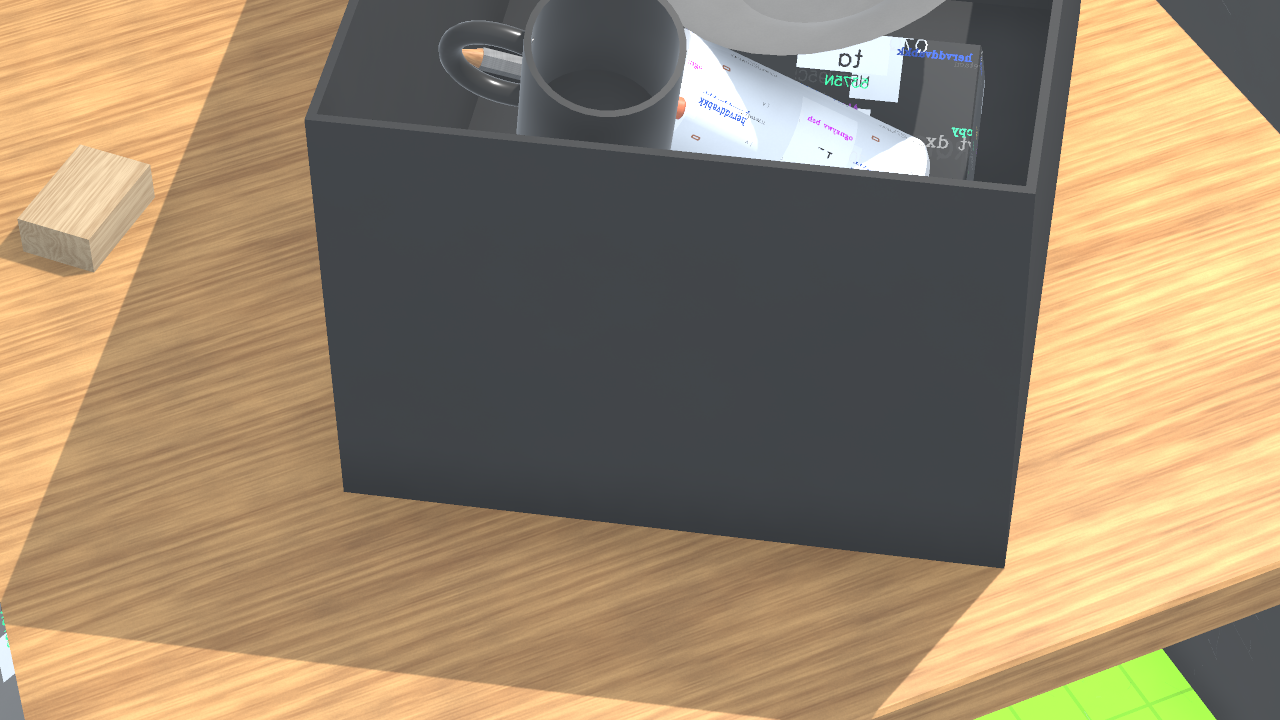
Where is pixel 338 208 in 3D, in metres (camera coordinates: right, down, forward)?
(-0.126, -0.064, 1.480)

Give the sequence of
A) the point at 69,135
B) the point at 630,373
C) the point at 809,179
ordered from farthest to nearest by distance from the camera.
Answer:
the point at 69,135
the point at 630,373
the point at 809,179

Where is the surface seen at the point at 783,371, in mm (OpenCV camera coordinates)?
(61, 5, 1501)

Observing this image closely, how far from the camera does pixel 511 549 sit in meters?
1.57

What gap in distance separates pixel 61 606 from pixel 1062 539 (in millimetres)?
444

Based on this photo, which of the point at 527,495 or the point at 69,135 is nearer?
the point at 527,495

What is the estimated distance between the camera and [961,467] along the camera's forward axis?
1.52 m

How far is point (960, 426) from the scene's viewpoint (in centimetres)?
150.6

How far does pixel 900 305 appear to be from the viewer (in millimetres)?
1463

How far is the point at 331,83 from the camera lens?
147.2 centimetres

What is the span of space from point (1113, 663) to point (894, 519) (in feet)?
0.38

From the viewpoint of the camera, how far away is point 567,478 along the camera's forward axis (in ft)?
5.15

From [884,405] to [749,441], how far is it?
6.6cm

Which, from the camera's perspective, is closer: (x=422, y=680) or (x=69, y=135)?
(x=422, y=680)

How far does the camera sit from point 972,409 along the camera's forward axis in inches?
58.95

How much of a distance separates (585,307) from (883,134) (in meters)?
0.19

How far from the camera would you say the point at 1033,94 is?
1.79 m

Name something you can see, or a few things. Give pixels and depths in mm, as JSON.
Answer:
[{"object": "block", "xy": [86, 208], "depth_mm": 1712}]
